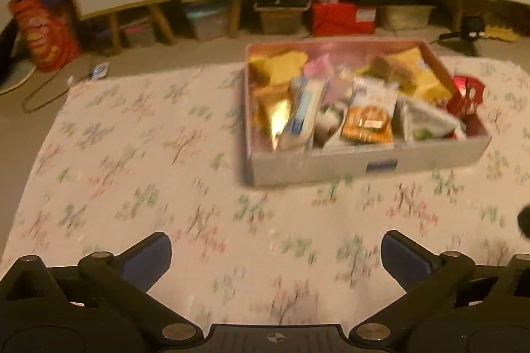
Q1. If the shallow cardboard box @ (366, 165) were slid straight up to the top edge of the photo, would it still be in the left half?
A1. no

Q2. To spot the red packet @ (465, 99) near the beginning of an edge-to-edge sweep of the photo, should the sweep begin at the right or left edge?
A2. right

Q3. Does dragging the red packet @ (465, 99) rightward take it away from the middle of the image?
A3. yes

